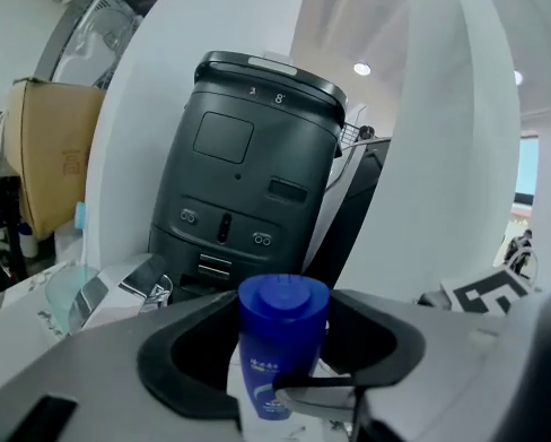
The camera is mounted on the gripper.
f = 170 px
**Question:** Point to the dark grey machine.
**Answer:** (253,180)

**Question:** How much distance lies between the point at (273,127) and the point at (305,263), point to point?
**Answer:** 26.2 inches

